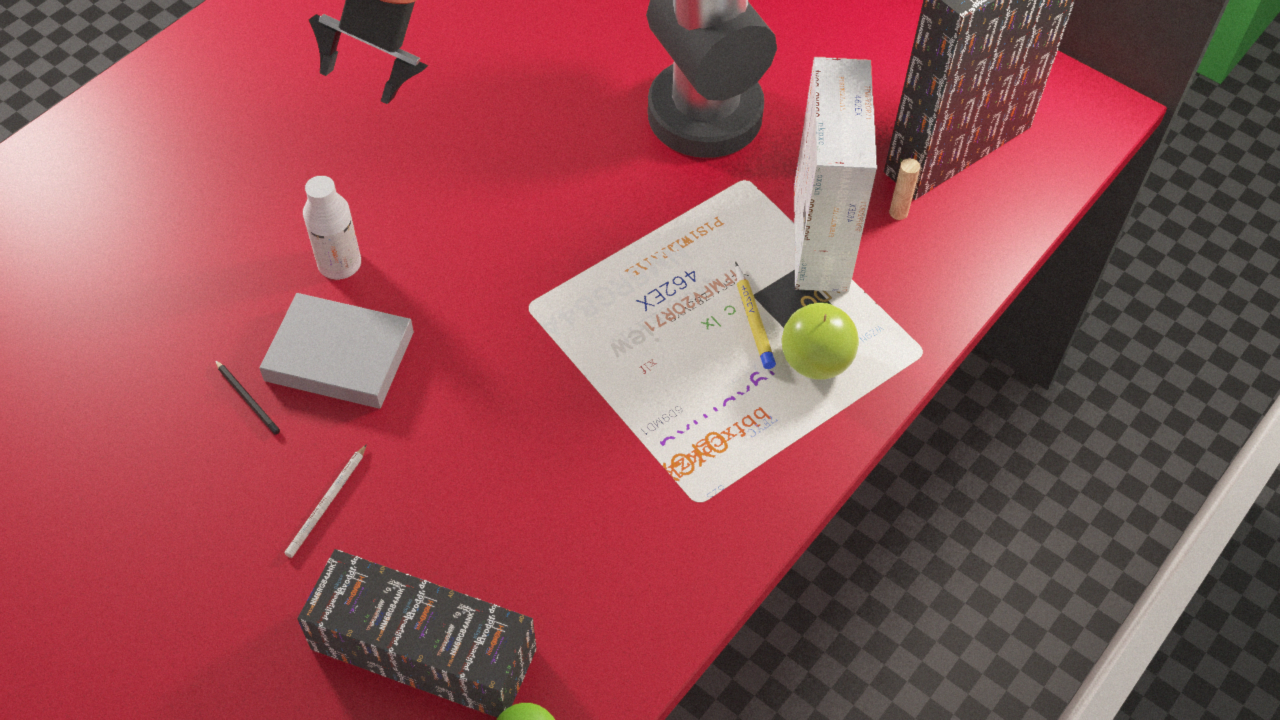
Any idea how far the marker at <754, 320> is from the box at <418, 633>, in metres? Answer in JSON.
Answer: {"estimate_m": 0.51}
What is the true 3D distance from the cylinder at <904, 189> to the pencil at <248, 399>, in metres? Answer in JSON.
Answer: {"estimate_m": 0.75}
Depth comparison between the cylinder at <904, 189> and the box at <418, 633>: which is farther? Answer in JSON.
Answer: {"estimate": "cylinder"}
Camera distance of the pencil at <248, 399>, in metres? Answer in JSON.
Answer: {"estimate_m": 1.50}
